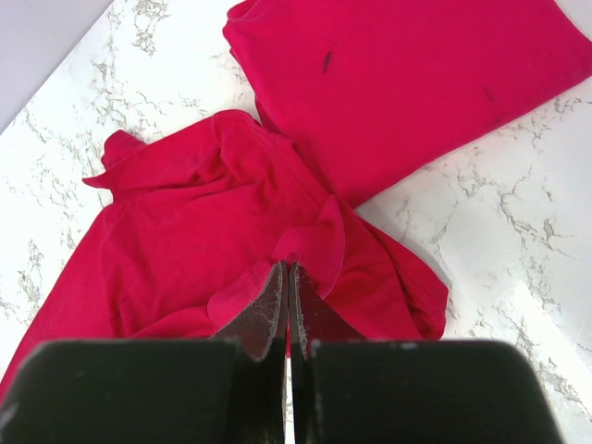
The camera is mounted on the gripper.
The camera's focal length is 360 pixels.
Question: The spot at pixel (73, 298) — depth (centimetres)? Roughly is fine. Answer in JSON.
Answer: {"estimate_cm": 44}

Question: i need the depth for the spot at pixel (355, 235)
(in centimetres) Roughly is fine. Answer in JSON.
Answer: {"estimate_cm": 26}

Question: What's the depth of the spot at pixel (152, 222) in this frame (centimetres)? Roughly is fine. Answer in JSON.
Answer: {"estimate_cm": 39}

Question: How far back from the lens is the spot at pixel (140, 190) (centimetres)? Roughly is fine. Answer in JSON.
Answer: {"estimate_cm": 40}

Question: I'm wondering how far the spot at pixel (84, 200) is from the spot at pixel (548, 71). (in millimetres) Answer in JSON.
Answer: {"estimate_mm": 492}

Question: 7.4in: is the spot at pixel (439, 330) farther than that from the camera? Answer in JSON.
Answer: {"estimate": true}

